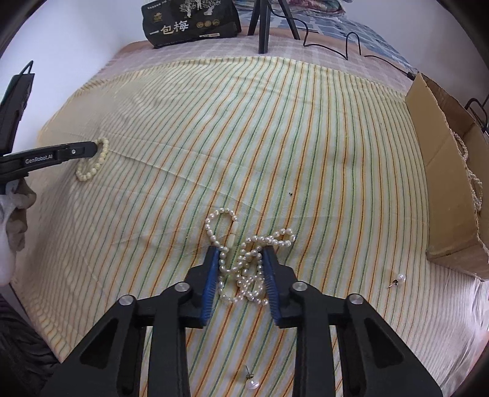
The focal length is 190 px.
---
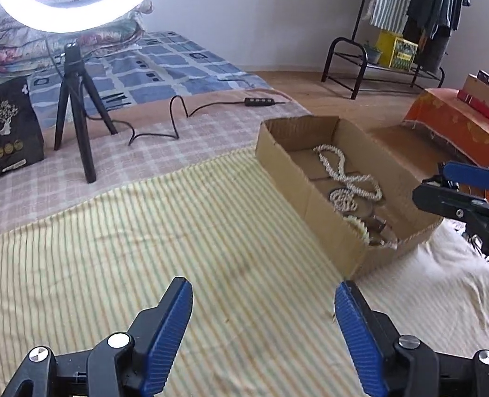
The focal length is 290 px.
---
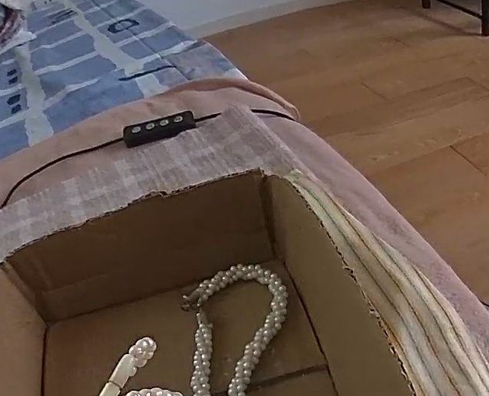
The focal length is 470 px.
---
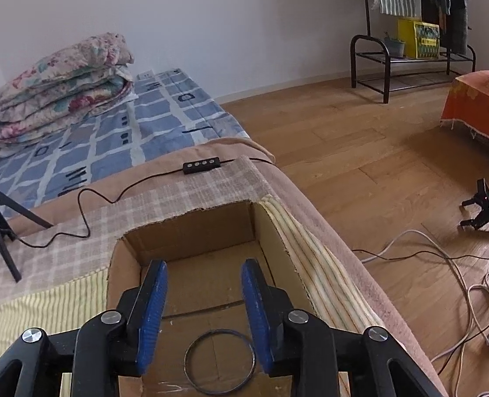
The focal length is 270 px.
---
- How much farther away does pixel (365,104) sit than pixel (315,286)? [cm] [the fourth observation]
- about 112.9cm
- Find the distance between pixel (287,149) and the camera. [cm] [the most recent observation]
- about 112.9cm
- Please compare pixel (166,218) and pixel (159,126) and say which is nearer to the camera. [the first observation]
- pixel (166,218)
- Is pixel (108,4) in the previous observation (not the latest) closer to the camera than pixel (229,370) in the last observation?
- no
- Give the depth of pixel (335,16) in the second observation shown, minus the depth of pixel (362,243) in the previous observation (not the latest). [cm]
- 156.2cm
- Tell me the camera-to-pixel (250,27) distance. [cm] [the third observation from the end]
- about 165.5cm
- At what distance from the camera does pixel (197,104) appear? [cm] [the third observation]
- about 47.6cm
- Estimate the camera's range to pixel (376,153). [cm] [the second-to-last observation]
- about 93.3cm
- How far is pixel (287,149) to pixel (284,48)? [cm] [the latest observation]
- about 87.1cm
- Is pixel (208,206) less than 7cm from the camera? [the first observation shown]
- no
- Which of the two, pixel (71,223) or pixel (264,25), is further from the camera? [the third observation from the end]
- pixel (264,25)
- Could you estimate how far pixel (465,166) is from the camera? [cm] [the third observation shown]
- about 87.3cm
